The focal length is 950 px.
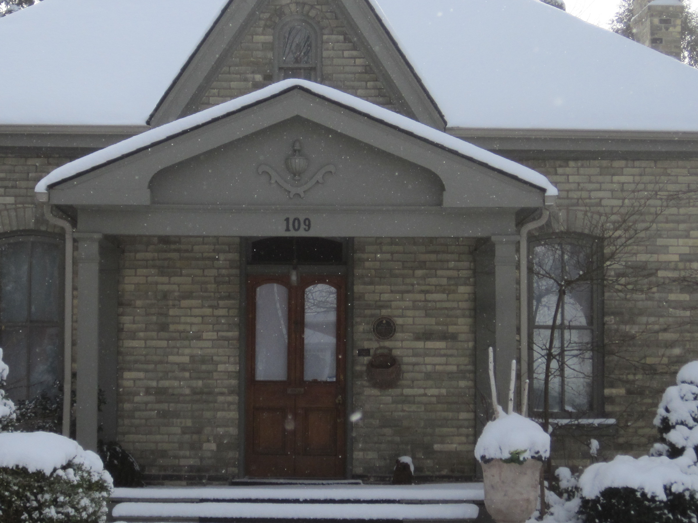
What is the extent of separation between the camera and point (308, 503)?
880 centimetres

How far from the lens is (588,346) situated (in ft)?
35.9

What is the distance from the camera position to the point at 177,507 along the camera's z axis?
28.2 ft

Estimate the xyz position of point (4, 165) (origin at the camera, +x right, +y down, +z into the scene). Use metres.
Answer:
(-3.94, -1.10, 10.57)

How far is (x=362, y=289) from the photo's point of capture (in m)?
10.8

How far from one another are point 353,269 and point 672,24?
20.4ft

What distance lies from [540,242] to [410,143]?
304 centimetres

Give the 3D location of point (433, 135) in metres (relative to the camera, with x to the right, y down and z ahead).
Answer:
(0.77, -1.16, 8.66)

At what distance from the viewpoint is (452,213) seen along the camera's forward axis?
8.82 metres

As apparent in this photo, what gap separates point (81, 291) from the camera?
28.3ft

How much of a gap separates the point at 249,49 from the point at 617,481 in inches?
241

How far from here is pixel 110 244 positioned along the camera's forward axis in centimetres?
1014

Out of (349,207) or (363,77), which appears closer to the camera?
(349,207)

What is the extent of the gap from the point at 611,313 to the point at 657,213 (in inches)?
49.2

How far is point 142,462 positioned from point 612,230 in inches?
229

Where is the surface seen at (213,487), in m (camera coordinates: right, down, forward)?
(-1.43, 2.39, 10.07)

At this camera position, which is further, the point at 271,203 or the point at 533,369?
the point at 533,369

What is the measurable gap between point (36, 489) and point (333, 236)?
157 inches

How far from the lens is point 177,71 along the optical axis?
11.0 metres

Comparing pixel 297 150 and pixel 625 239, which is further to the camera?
pixel 625 239

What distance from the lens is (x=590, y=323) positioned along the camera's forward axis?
36.8 feet
